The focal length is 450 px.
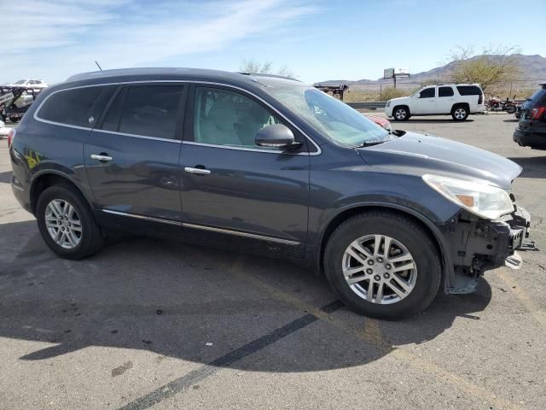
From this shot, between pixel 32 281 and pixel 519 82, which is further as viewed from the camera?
pixel 519 82

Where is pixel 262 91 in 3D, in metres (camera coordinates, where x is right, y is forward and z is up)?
(-0.09, 3.72, 0.93)

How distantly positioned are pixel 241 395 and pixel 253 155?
1799 millimetres

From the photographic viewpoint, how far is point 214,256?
4.73 metres

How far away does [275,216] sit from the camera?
3.60m

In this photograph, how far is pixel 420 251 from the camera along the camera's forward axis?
3.18 metres

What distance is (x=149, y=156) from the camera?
4.01m

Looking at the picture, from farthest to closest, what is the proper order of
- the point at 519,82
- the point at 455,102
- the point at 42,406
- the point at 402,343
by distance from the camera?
the point at 519,82 > the point at 455,102 > the point at 402,343 > the point at 42,406

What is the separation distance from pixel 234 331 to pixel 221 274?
41.7 inches

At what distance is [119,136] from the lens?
422 centimetres

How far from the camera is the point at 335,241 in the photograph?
3.42m

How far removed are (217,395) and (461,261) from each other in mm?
1880

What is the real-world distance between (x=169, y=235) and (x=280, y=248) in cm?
115

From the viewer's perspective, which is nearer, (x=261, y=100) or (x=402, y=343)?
(x=402, y=343)

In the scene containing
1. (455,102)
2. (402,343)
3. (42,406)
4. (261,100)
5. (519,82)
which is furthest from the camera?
(519,82)

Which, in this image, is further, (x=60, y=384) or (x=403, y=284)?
(x=403, y=284)

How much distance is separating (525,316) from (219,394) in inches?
93.4

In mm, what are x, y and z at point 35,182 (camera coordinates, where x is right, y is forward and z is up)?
(-2503, 4738, 238)

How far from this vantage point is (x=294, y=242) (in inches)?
142

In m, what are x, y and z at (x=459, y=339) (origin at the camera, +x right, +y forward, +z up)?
(1.30, 3.13, -0.94)

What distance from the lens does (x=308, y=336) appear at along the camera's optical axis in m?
3.22

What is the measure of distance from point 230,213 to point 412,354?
1761 mm

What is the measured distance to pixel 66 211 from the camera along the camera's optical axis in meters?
4.65
